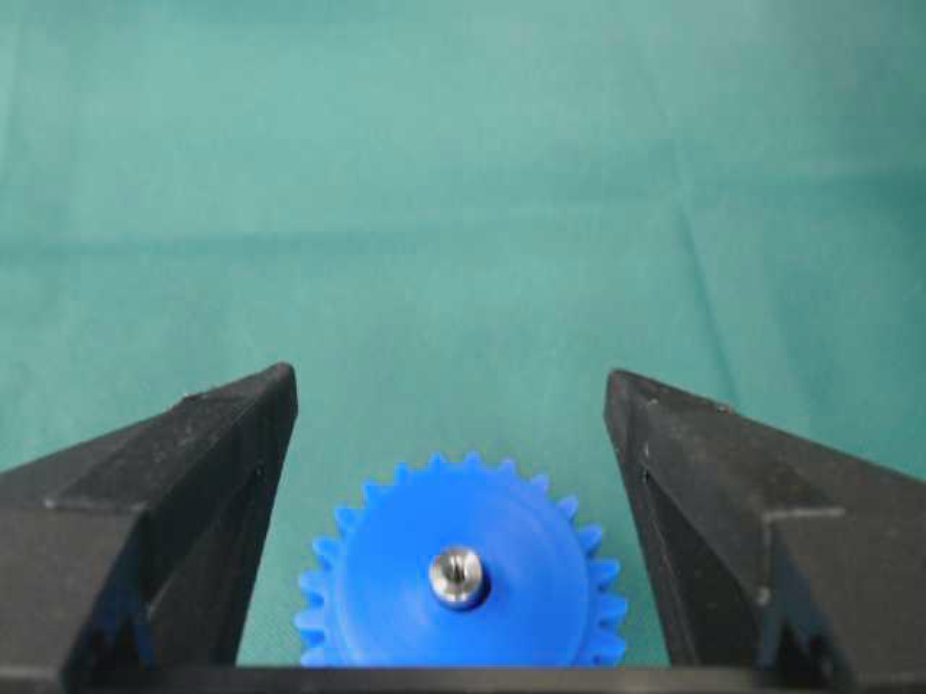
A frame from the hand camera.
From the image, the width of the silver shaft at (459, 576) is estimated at 0.012 m.
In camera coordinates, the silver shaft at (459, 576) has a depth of 0.207 m.
